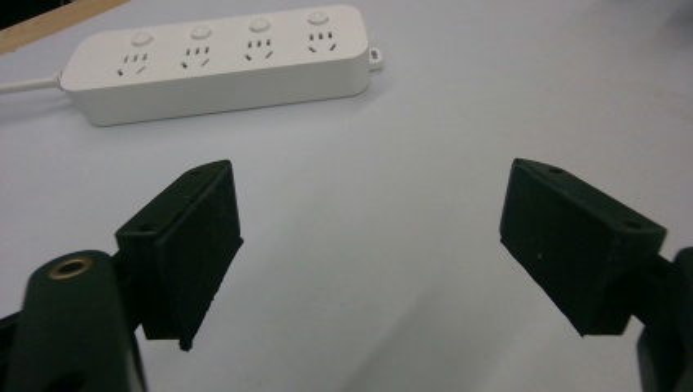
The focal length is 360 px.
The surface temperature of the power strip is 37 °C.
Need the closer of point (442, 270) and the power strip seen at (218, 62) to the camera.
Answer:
Point (442, 270)
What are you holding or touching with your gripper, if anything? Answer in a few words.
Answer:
Nothing at all.
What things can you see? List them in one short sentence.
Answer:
I can see a white power strip with its cord, a pale tabletop, and my two dark gripper fingers.
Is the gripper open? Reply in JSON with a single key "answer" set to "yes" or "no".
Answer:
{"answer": "yes"}
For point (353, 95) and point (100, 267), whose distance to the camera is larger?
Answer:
Point (353, 95)
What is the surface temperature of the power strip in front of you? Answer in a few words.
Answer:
37 °C.
